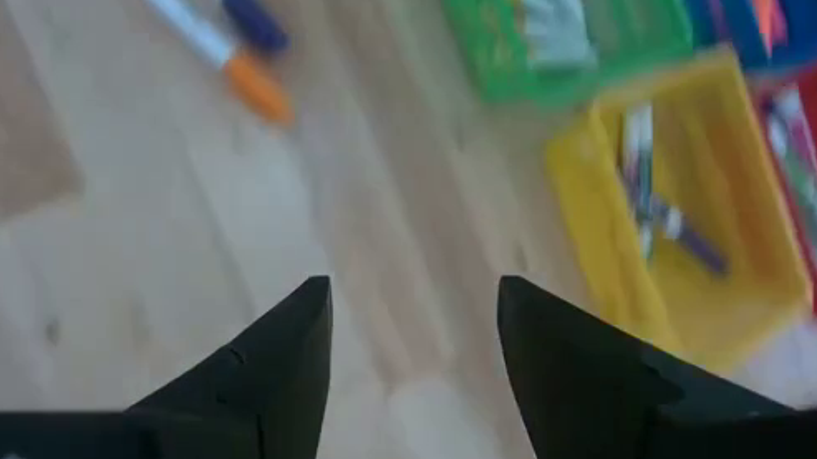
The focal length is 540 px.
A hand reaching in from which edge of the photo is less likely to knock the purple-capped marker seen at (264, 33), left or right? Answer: right
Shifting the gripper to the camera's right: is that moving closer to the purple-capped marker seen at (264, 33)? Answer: no
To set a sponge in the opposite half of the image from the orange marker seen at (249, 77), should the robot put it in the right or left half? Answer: right
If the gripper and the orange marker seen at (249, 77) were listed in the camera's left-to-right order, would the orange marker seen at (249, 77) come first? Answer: yes
